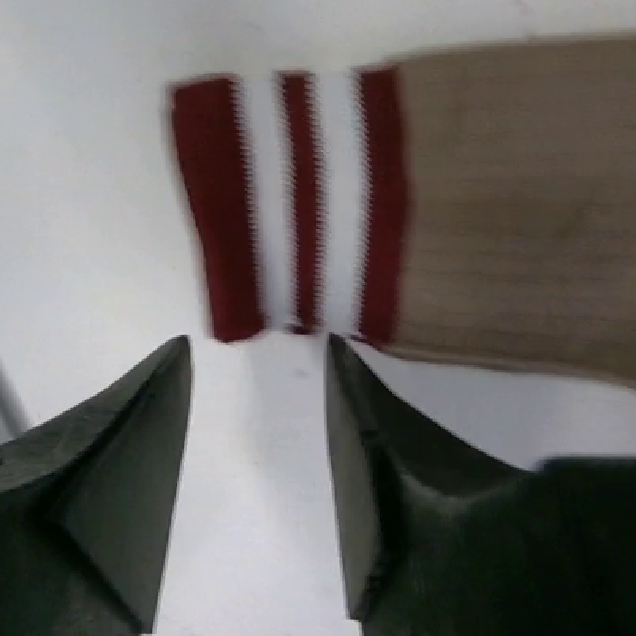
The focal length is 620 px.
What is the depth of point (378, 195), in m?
0.157
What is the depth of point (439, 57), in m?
0.139
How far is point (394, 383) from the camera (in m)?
0.183
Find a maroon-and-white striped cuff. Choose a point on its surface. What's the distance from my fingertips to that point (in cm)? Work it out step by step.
Where the fingertips would meet: pixel (256, 352), depth ~ 14.9 cm
Maroon-and-white striped cuff: pixel (291, 163), depth ~ 16.3 cm
Forward = object depth - fingertip depth = 16.3 - 14.9 = 1.4 cm
Right of the fingertips ~ 0.9 cm
Down from the fingertips ~ -4.8 cm
Total distance = sqrt(forward**2 + right**2 + down**2) = sqrt(1.4**2 + 0.9**2 + (-4.8)**2) = 5.1 cm
